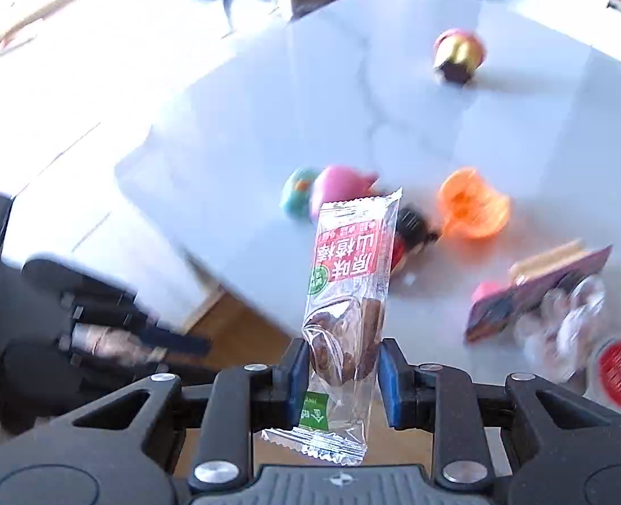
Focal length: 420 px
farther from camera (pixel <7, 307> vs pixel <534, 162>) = pixel <534, 162>
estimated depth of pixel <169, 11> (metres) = 1.531
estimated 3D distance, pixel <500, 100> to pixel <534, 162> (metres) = 0.094
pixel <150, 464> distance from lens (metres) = 0.056
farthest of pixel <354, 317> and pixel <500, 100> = pixel <500, 100>
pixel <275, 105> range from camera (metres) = 0.399
